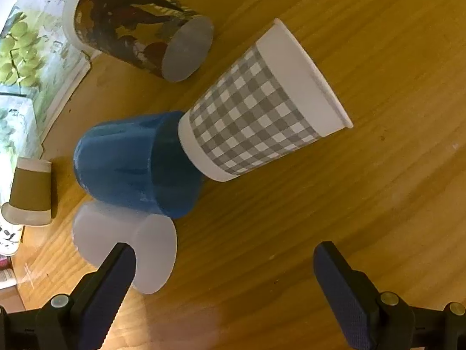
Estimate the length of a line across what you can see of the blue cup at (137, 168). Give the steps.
Physical size: about 6.6 cm
Edge pixels: (129, 118), (145, 213)
Size in the image = sqrt((145 - 129)^2 + (213 - 118)^2) = 96 px
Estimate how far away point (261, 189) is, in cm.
18.5
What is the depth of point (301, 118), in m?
0.12
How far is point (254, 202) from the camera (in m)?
0.19
